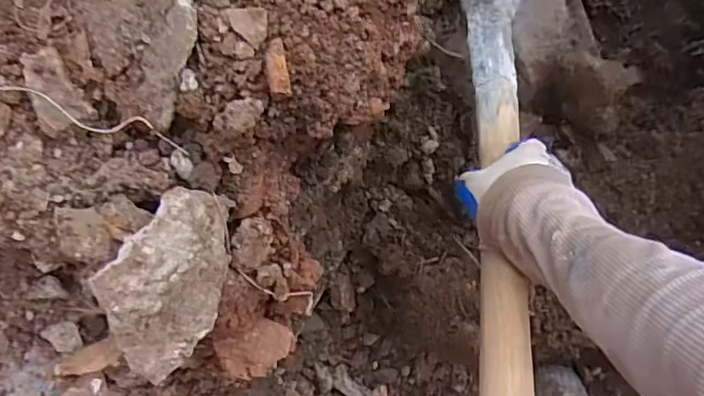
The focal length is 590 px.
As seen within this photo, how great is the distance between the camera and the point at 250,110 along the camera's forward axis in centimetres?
41.4

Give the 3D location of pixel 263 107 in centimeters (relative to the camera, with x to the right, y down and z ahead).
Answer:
(-6.5, -6.6, 42.8)

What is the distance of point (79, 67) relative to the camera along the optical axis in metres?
0.43

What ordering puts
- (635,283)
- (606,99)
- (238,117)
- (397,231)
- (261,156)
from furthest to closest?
1. (397,231)
2. (606,99)
3. (261,156)
4. (238,117)
5. (635,283)

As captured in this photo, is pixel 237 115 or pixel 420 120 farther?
pixel 420 120

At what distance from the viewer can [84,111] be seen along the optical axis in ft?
1.41

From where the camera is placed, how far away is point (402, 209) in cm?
70.7

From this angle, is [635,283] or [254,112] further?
[254,112]

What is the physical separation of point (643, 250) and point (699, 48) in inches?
18.79

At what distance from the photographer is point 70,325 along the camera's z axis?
0.57 m

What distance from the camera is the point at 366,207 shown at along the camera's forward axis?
709 millimetres

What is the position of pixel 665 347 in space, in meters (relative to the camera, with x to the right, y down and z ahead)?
(0.155, 0.074, 0.292)

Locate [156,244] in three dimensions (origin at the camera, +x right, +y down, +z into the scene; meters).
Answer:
(-0.132, 0.032, 0.392)

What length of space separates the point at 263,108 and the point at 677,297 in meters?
0.29

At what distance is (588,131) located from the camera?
2.190 feet

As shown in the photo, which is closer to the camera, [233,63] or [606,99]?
[233,63]

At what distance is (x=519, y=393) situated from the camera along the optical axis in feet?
1.24

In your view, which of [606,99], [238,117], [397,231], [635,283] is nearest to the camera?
[635,283]

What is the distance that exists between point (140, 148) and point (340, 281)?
34.3 cm

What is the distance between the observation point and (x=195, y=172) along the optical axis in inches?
17.15

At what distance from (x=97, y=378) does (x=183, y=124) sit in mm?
319

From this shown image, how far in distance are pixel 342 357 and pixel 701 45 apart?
1.910 ft

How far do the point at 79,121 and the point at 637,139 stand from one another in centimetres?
60.2
